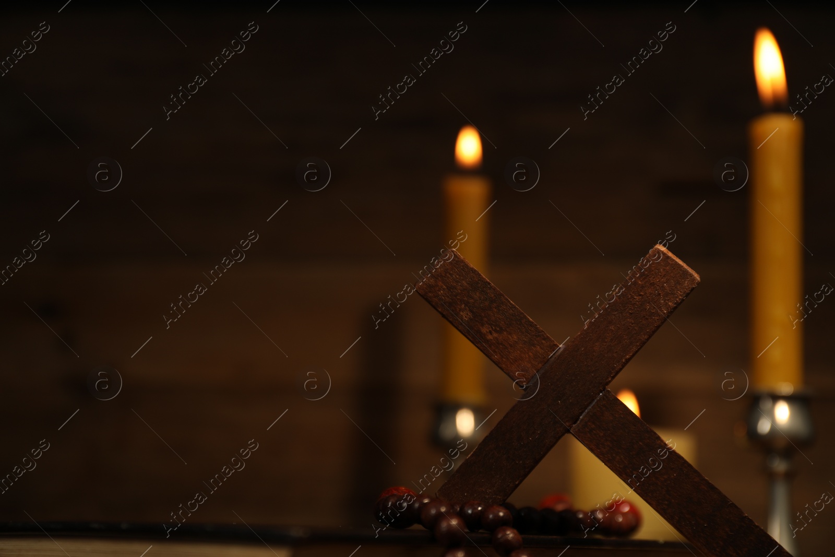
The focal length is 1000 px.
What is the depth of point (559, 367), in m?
0.344
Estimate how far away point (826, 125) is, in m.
0.571
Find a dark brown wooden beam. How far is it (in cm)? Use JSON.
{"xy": [567, 378], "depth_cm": 34.3}
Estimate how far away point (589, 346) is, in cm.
34.5
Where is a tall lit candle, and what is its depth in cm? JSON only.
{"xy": [776, 229], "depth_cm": 41.3}
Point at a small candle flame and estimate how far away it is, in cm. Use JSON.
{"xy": [769, 69], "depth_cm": 43.0}
